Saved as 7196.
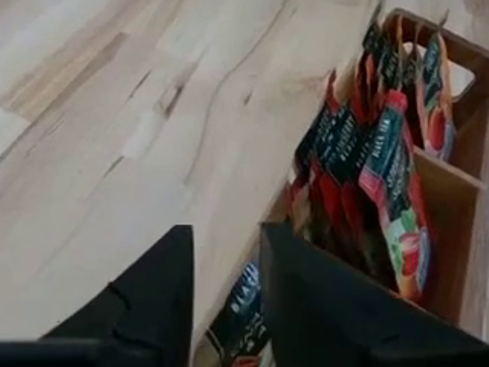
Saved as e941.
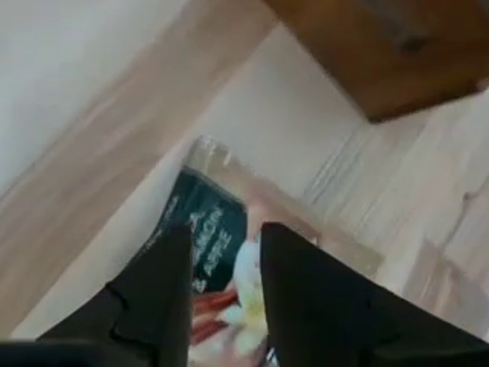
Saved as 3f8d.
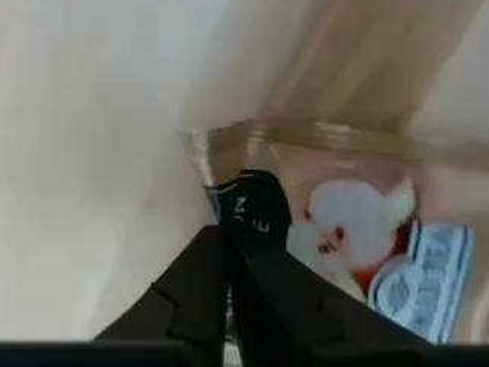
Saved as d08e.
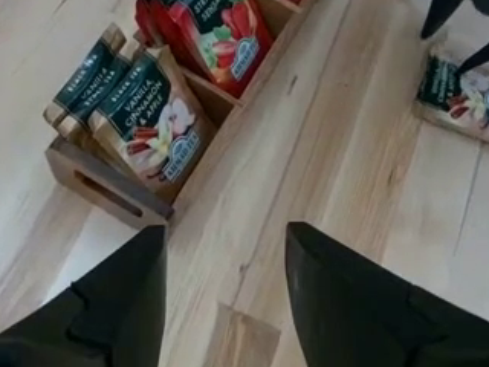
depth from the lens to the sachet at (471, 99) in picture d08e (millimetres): 372
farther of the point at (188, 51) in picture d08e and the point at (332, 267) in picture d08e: point at (188, 51) in picture d08e
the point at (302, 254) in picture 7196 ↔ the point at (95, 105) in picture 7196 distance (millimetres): 185
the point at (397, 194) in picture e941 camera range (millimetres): 185
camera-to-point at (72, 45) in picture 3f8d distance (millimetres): 103
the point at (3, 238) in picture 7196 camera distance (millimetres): 186
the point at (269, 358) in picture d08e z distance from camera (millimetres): 290
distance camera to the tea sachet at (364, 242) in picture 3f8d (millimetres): 113
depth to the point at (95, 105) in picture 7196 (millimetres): 245
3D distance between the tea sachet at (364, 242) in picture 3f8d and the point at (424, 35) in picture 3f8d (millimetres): 44
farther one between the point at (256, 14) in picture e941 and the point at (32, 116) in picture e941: point at (256, 14) in picture e941
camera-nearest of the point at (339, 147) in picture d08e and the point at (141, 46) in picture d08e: point at (141, 46) in picture d08e
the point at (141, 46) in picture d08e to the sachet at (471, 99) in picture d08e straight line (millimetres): 245
